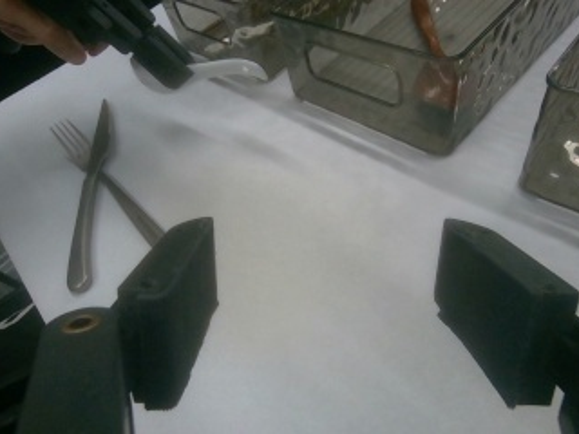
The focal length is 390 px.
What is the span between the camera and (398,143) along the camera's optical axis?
0.937ft

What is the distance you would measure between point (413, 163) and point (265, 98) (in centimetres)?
15.5

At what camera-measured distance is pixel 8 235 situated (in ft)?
1.071

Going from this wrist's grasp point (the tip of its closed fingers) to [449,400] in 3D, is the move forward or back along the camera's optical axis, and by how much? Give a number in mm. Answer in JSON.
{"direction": "forward", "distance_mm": 70}

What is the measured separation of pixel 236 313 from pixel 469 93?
7.68 inches

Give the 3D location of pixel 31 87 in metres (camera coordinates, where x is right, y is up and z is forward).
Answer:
(-0.315, 0.158, 0.479)

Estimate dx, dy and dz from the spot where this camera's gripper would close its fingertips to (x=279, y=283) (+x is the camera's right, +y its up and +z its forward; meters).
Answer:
(-0.015, -0.034, 0.128)

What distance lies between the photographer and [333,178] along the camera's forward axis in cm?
28.1

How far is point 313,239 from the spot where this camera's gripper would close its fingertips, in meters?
0.142

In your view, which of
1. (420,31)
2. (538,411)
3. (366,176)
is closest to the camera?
(538,411)

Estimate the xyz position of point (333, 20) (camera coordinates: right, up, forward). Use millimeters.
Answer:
(39, 171, 342)

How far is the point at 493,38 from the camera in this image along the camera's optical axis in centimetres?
22.5

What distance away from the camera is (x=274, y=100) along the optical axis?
1.159 feet

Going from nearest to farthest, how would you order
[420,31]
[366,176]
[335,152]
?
[366,176]
[335,152]
[420,31]

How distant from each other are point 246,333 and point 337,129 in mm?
172

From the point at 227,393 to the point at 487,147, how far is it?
0.226 m

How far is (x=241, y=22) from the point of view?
32.7 centimetres

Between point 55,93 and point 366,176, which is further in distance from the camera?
point 55,93

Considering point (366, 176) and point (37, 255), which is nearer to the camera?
point (366, 176)

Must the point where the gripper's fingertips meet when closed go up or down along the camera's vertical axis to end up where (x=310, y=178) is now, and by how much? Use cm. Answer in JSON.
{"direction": "up", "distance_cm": 3.5}

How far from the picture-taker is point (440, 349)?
0.196 meters

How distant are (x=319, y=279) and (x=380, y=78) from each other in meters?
0.186

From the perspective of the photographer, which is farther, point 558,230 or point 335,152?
point 335,152

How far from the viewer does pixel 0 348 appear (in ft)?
1.069

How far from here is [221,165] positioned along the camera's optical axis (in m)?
0.317

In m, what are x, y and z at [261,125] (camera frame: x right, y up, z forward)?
(-0.024, 0.078, 0.335)

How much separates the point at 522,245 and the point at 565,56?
98 mm
